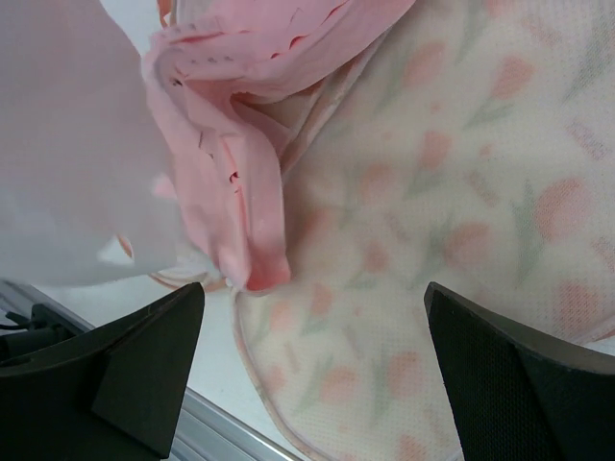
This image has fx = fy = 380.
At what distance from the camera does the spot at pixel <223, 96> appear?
Estimated at 21.5 centimetres.

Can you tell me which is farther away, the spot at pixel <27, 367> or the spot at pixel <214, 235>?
The farther one is the spot at pixel <214, 235>.

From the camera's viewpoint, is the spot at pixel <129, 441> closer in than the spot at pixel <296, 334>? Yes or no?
Yes

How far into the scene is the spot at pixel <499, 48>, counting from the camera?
I'd say 18.9 centimetres.

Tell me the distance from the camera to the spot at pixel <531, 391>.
Depth: 7.6 centimetres.

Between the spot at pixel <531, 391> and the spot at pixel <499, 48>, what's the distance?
My estimate is 17.7 centimetres.

